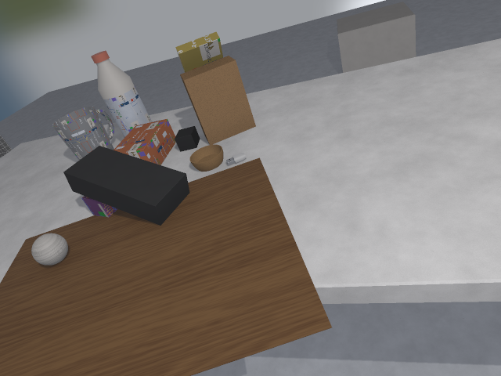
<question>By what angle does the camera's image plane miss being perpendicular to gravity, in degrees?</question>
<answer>57</answer>
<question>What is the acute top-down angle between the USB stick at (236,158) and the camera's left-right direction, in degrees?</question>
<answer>16</answer>
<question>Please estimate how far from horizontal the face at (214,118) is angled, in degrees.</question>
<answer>90</answer>
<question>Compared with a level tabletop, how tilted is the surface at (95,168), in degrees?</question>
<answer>17</answer>
